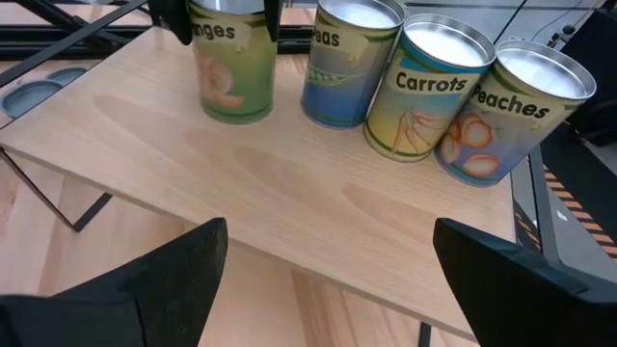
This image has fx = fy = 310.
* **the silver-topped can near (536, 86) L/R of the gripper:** right
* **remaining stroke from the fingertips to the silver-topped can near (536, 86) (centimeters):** 11.0
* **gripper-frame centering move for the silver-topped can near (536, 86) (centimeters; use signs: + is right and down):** 13.7, -4.0
